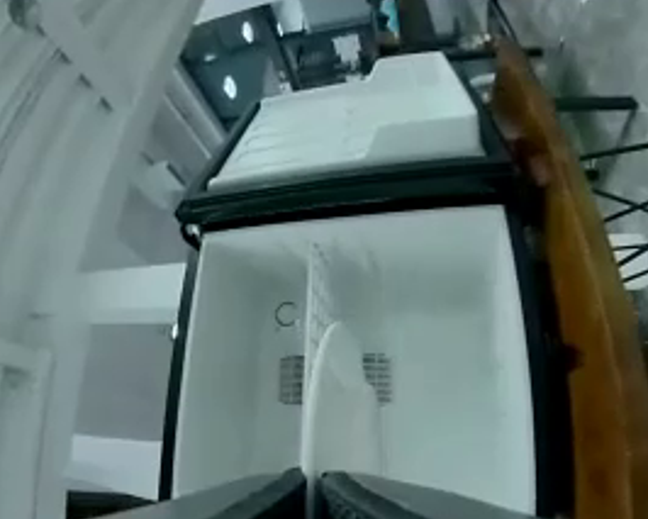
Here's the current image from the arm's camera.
Question: Give me the range from the camera to the spot at pixel <32, 327>. No need to be exact. Answer in a sentence.
Answer: Looking through the camera, the spot at pixel <32, 327> is about 2.1 m away.

Question: Depth comparison between the spot at pixel <23, 427> and the spot at pixel <103, 252>: which is farther? Answer in a sentence.
Answer: Given the spot at pixel <23, 427> and the spot at pixel <103, 252>, the farther one from the lens is the spot at pixel <103, 252>.

Question: From this vantage point, how far off is the spot at pixel <76, 164>? No need to be exact. Answer in a sentence.
Answer: The range from the camera to the spot at pixel <76, 164> is 2.7 m.

Question: Please report the distance between the lens and the spot at pixel <69, 383>. No need to be exact. Answer in a sentence.
Answer: From where the picture was taken, the spot at pixel <69, 383> is about 2.1 m away.

